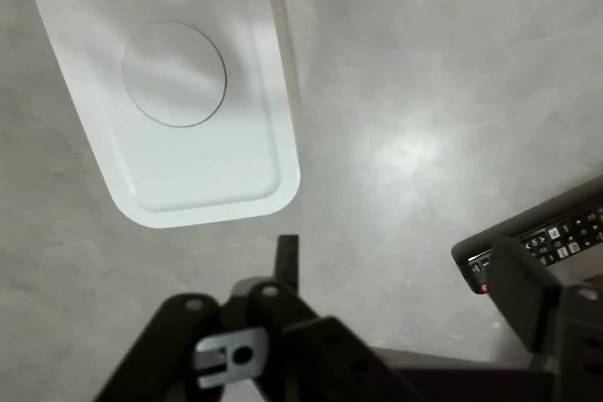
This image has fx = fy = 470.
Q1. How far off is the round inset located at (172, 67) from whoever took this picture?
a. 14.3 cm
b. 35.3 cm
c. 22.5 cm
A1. c

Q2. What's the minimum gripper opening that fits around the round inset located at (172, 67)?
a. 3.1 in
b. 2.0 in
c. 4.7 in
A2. b

